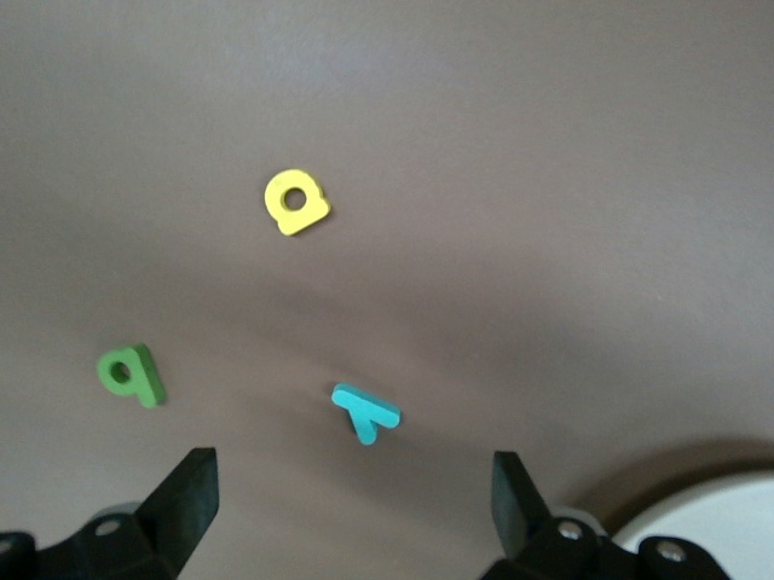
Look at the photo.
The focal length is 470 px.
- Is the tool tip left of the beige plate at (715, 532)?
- Yes.
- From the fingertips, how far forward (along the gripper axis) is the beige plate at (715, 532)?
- 6.5 centimetres.
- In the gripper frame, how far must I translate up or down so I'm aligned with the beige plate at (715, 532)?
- 7.2 centimetres down.
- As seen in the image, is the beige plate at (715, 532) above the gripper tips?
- No.
